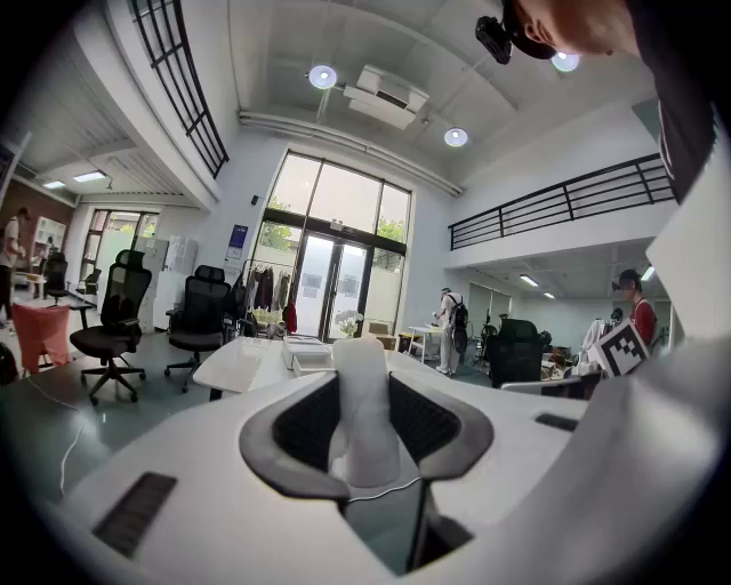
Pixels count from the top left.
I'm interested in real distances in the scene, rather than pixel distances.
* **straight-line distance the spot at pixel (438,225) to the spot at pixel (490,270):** 2.33 metres
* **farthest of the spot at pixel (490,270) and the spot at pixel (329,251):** The spot at pixel (490,270)
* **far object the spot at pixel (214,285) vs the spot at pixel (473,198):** The spot at pixel (473,198)
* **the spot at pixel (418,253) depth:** 4.48 metres
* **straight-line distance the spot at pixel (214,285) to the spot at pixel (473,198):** 6.09 metres
